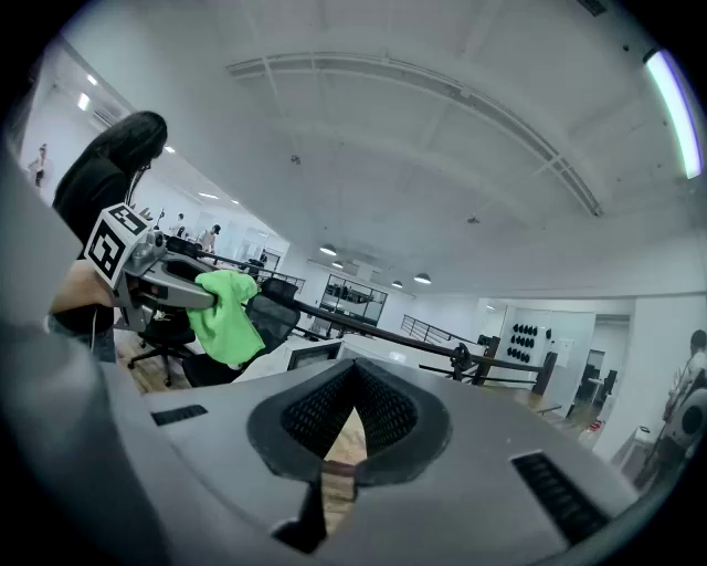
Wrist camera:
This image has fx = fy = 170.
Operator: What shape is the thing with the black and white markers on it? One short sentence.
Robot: It's a cube.
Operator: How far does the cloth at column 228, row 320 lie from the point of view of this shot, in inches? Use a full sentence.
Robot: The cloth at column 228, row 320 sits 7.1in from the camera.
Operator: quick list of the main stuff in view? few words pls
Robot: person, green cloth, grippers, office chairs, railing, ceiling lights
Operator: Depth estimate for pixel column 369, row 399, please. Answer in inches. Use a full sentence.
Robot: Pixel column 369, row 399 lies at roughly 3.3in from the camera.
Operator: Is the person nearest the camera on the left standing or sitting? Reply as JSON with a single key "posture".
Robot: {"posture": "standing"}
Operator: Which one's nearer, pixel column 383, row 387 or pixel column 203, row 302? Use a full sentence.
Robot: Measured from the camera, the closer of pixel column 383, row 387 and pixel column 203, row 302 is pixel column 383, row 387.
